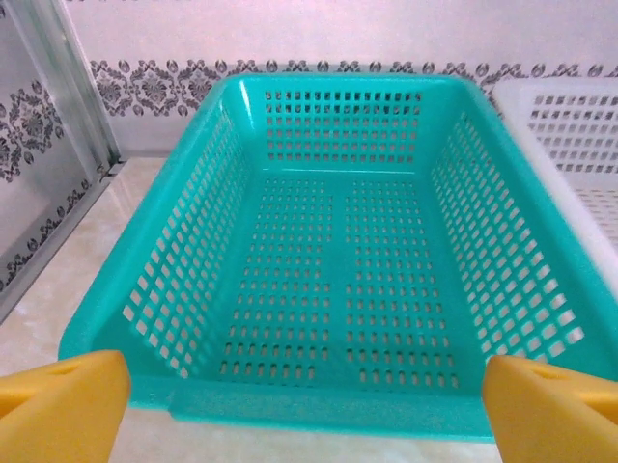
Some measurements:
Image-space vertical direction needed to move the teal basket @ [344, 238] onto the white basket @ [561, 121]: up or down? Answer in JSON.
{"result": "up"}
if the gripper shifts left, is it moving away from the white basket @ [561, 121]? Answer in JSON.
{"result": true}
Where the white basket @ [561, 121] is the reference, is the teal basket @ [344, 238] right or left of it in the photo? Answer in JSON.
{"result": "left"}
